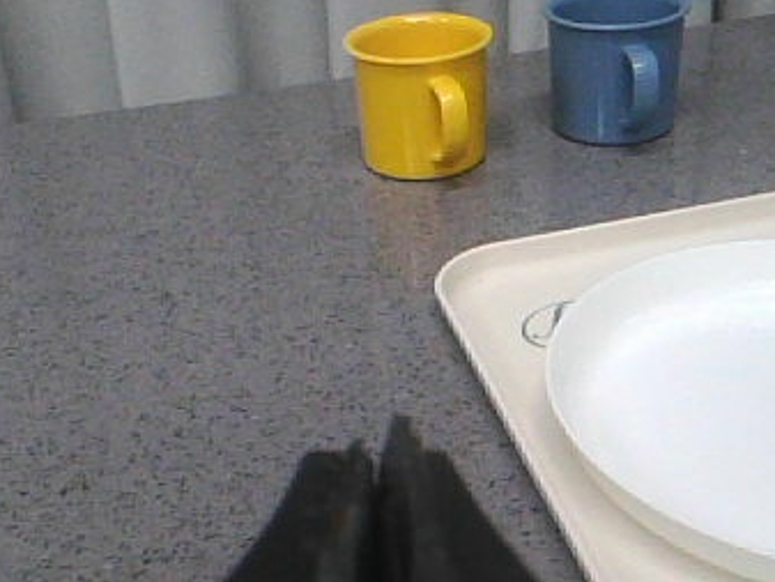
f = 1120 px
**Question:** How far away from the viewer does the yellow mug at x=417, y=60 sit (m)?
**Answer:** Approximately 0.559 m

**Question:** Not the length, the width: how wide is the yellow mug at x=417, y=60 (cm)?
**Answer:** Approximately 6.7 cm

